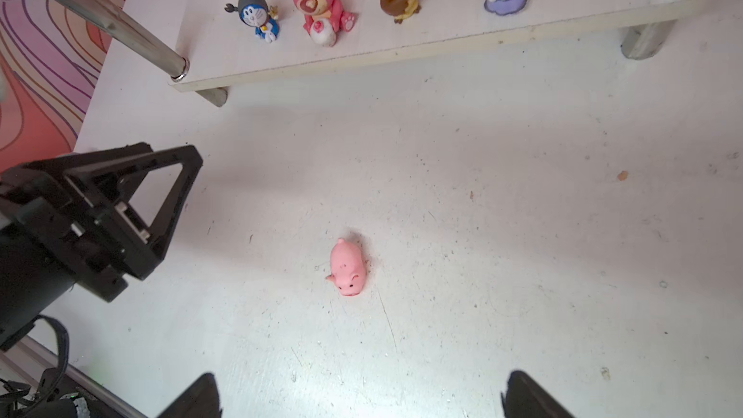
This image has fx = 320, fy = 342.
The distance separating the pink pig at (348, 269) from the fingertips is 20 centimeters.
